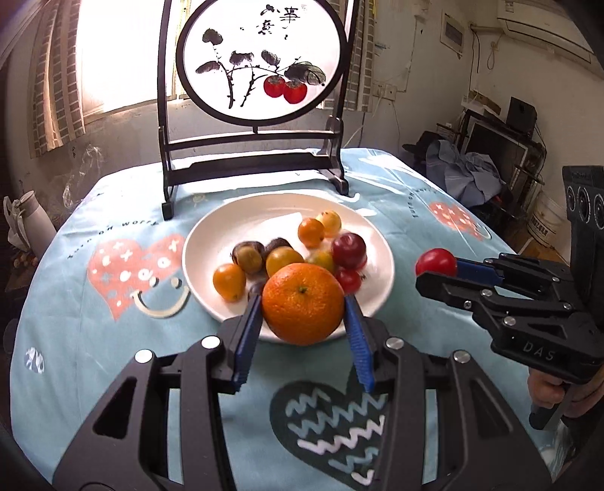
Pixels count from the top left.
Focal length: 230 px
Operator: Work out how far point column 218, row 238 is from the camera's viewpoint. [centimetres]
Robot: Approximately 30 centimetres.
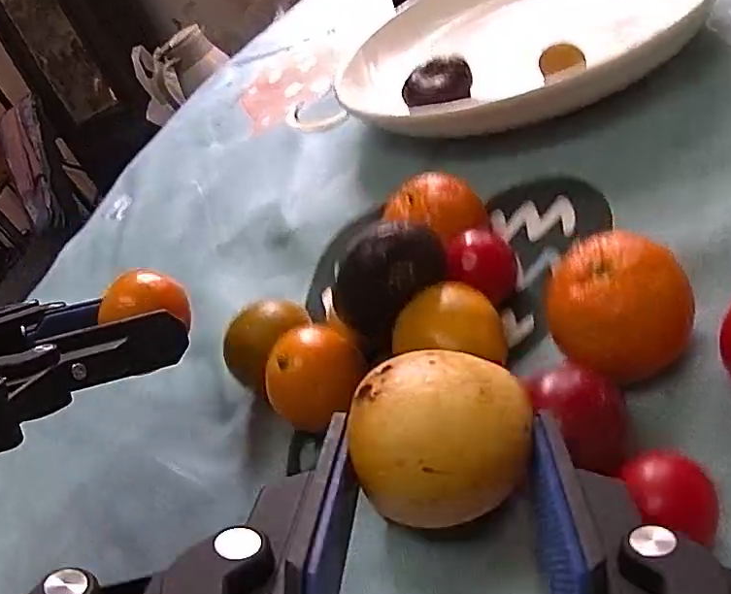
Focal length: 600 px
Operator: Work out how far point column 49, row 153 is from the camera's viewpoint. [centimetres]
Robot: Approximately 181 centimetres.
